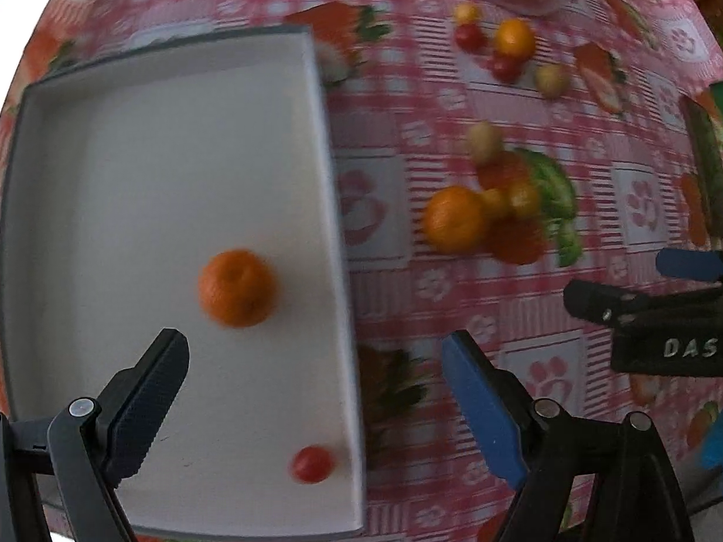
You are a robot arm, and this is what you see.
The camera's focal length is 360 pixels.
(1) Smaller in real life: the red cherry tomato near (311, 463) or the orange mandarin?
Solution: The red cherry tomato
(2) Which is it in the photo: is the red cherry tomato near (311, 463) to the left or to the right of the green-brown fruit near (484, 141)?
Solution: Left
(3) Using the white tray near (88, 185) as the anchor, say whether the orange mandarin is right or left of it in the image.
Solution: Right
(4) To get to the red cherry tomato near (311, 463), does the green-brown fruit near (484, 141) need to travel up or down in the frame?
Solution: Down
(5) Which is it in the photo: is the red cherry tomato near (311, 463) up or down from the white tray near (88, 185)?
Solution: Down
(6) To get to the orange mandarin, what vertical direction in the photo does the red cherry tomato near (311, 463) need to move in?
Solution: Up
